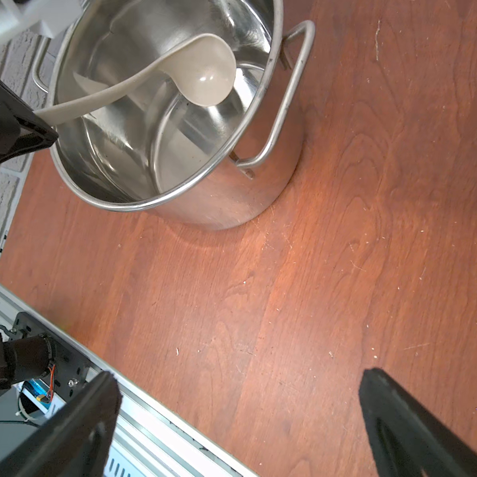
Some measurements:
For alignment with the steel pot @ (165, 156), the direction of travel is left.
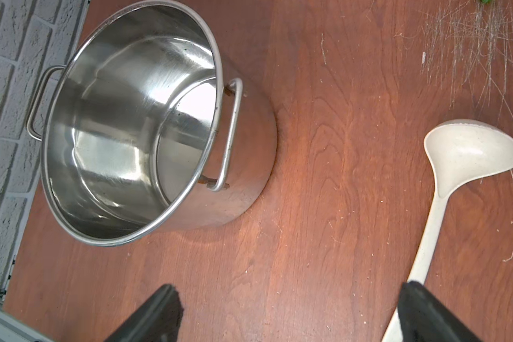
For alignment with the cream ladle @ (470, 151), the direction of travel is right.
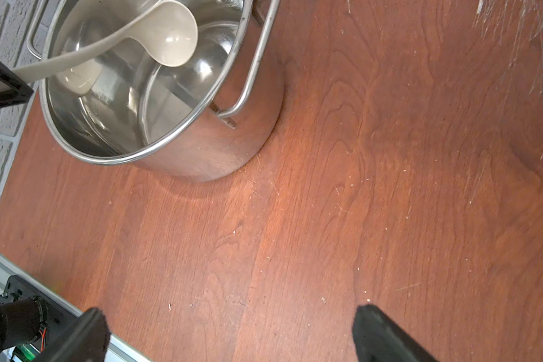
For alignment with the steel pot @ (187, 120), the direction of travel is left.
